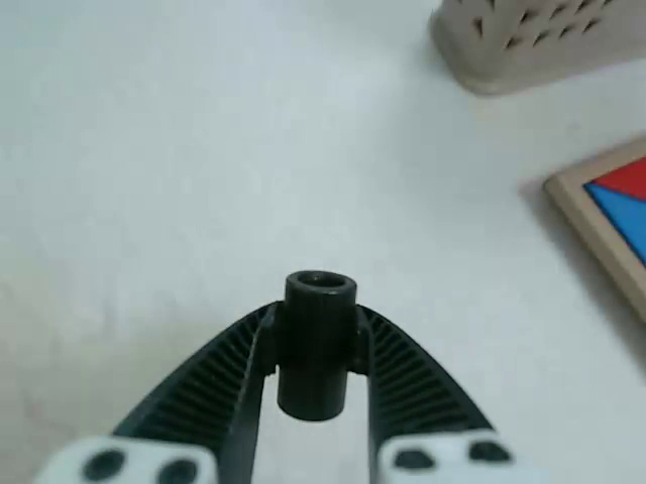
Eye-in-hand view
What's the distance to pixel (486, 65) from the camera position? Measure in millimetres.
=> About 239 millimetres
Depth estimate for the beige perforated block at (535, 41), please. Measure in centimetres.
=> About 22.8 centimetres
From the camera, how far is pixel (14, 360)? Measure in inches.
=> About 7.5 inches
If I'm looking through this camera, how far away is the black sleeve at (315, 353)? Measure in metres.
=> About 0.118 metres
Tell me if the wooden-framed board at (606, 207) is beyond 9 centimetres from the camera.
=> Yes
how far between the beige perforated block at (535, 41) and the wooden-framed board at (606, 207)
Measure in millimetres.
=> About 89 millimetres
